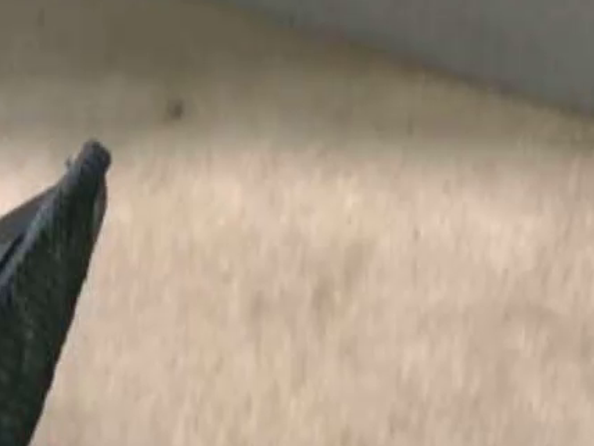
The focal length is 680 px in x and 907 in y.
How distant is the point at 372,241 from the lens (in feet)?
1.589

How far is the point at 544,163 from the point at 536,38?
73mm

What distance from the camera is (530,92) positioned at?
1.767 ft

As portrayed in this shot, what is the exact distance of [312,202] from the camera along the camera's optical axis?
0.510m

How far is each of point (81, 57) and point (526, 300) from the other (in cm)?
42.8

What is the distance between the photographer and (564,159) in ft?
1.681

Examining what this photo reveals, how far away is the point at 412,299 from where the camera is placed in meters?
0.457

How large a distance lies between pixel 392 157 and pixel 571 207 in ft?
0.448

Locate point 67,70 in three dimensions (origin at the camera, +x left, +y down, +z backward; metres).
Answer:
(0.206, -0.104, -0.626)

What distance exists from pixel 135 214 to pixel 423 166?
0.221 meters

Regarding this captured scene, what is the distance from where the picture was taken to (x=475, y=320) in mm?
441

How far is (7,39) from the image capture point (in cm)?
65.7

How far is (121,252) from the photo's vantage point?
1.666 ft

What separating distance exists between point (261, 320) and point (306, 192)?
3.57 inches

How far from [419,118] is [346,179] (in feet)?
0.261

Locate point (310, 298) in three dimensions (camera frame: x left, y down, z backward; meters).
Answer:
(-0.010, 0.038, -0.467)

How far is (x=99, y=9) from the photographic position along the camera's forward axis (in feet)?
2.220

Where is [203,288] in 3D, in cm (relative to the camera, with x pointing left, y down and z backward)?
(6.4, 3.4, -48.1)
